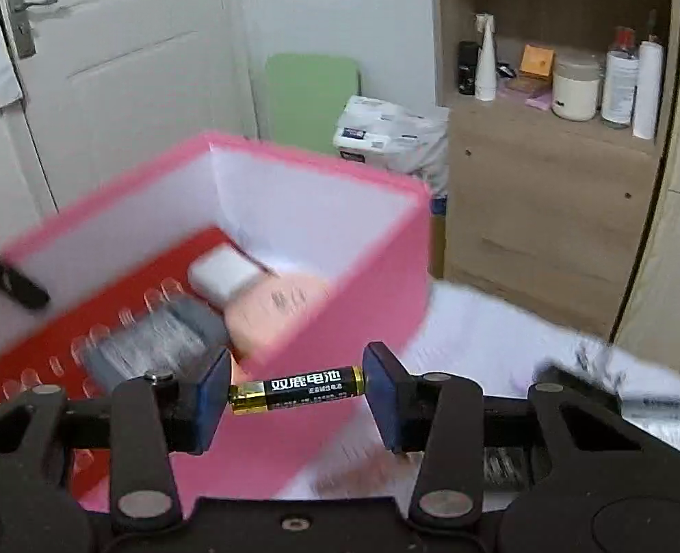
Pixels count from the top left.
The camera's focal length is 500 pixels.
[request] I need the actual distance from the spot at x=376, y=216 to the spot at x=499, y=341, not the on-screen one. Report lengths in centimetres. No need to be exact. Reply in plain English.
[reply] The real-world distance between the spot at x=376, y=216 and the spot at x=499, y=341 is approximately 12 centimetres.
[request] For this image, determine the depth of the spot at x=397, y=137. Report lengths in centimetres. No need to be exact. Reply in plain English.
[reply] Looking through the camera, the spot at x=397, y=137 is about 127 centimetres away.
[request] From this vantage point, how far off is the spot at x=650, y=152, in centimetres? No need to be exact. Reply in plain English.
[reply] The spot at x=650, y=152 is at a depth of 81 centimetres.
